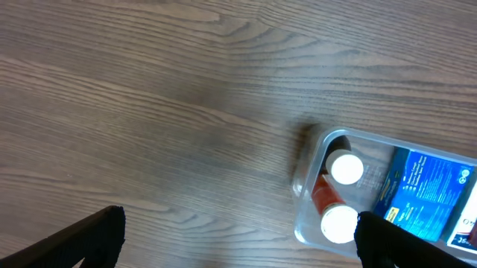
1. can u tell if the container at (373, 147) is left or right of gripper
Right
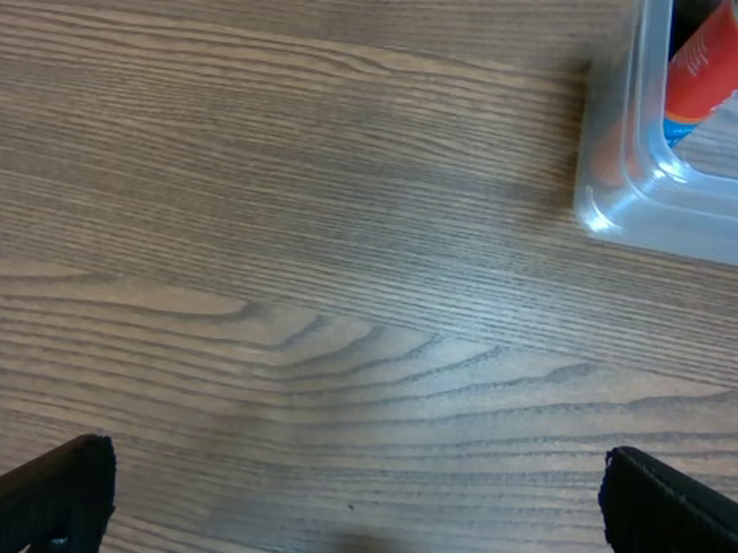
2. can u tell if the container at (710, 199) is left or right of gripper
Right
